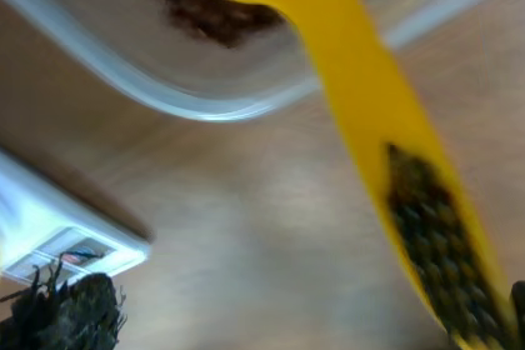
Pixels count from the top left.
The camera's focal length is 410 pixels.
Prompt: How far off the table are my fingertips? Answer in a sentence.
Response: The tips are 11.9 cm up.

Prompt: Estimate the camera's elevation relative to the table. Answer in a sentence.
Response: It's 16.5 cm up.

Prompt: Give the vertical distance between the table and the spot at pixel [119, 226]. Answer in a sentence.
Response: It's 0.0 cm up.

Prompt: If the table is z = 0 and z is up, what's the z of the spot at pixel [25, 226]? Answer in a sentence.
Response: It's 2.3 cm up.

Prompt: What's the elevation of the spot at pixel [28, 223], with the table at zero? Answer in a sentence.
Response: Its height is 2.2 cm.

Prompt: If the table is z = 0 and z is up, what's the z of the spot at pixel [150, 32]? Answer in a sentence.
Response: Its height is 5.8 cm.

